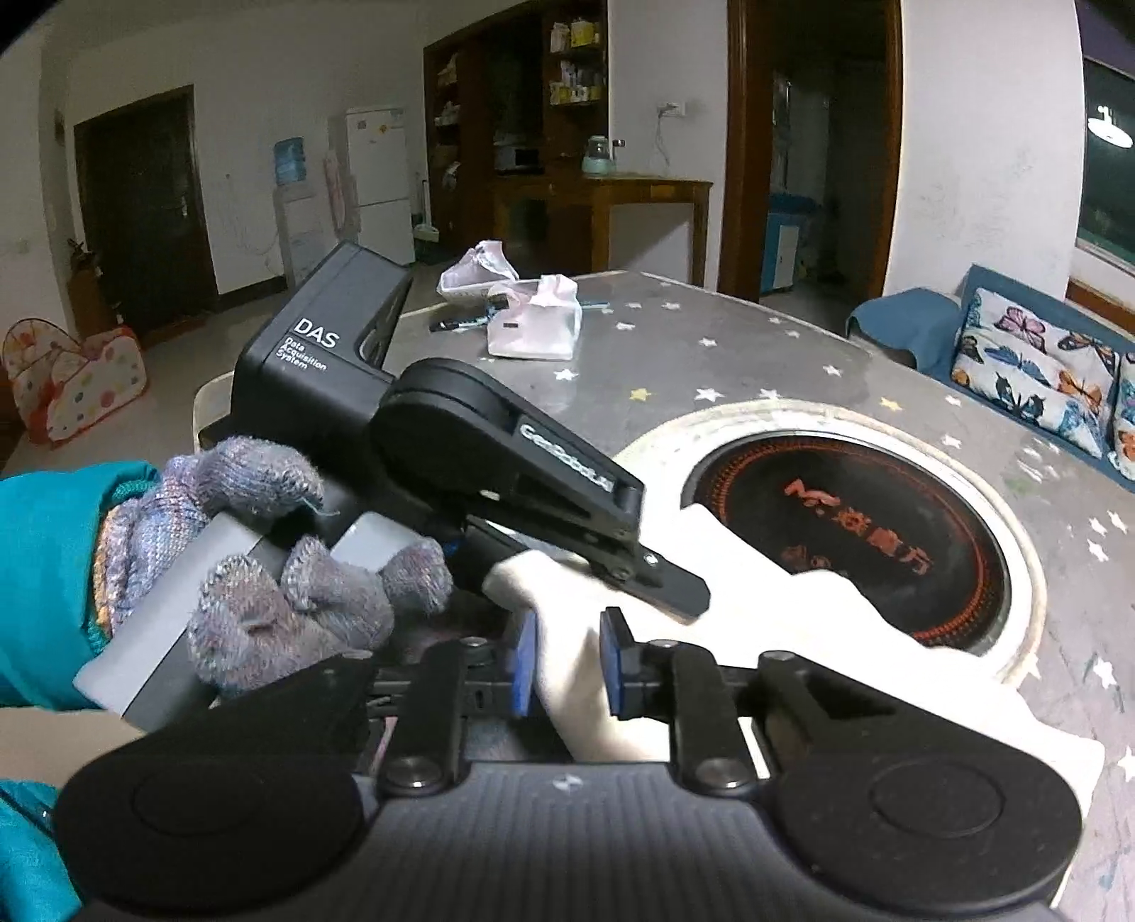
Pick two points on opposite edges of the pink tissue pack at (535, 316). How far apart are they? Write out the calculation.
Real size ≈ 8.3 cm
Endpoints: (496, 315), (581, 319)
Size in pixels = sqrt((581 - 496)^2 + (319 - 315)^2) = 85 px
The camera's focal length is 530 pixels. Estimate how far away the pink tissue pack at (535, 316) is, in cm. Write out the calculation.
Distance from the camera = focal length * real size / size in pixels = 530 * 8.3 / 85 = 51.8 cm
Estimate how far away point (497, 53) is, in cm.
313.2
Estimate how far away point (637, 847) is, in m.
0.045
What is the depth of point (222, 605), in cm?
11.1
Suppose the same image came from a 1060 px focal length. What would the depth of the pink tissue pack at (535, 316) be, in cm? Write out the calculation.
Distance from the camera = focal length * real size / size in pixels = 1060 * 8.3 / 85 = 103.5 cm
